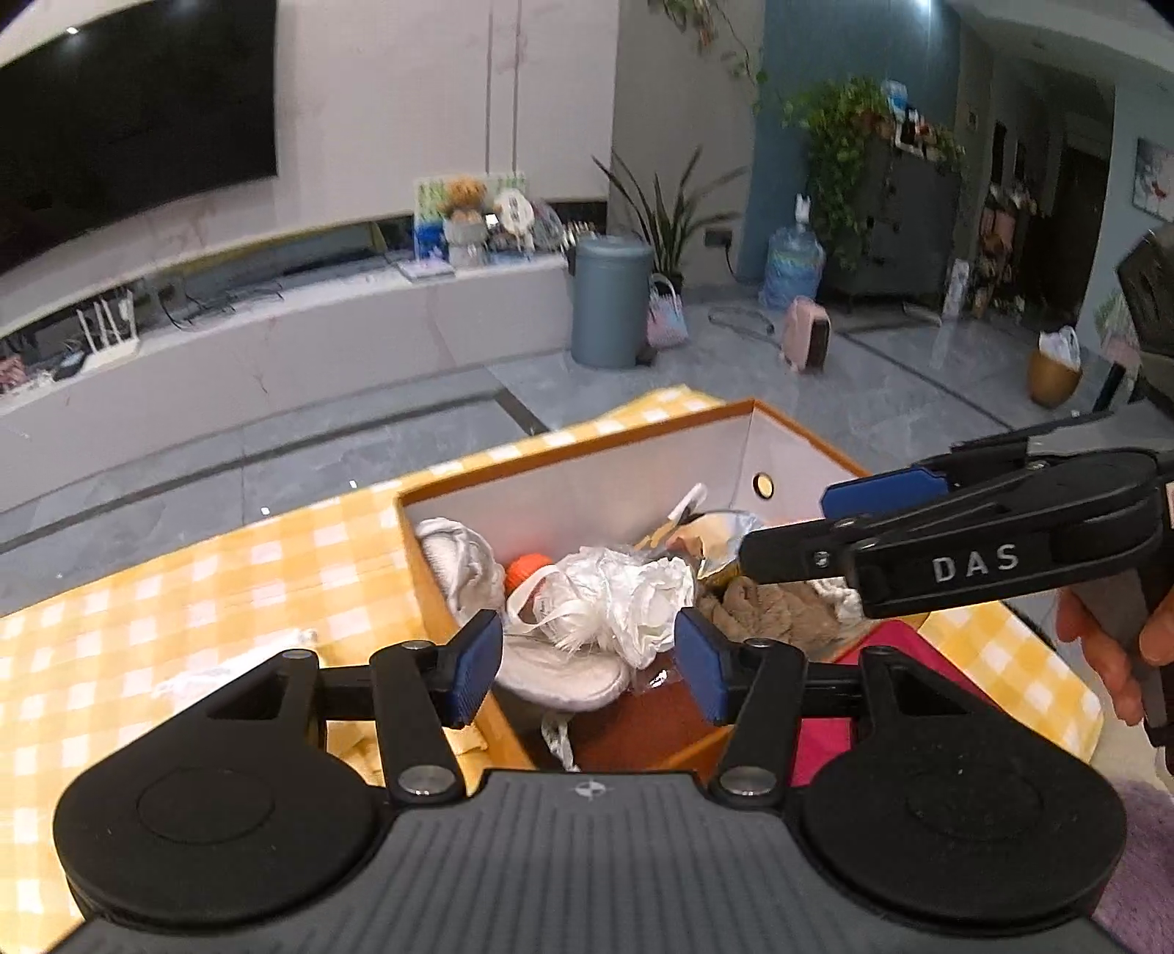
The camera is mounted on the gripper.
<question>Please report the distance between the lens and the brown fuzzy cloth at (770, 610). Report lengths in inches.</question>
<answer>Approximately 12.6 in.</answer>
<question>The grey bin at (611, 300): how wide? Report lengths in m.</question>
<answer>Approximately 0.233 m.</answer>
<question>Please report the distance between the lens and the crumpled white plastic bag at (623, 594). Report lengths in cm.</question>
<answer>Somewhere near 28.2 cm.</answer>
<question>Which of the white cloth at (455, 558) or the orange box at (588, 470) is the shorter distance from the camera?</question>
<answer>Pretty sure it's the white cloth.</answer>
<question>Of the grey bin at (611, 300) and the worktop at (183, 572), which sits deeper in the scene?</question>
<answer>My answer is the grey bin.</answer>
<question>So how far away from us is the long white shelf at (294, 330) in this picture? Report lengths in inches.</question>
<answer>It's roughly 51.3 in from the lens.</answer>
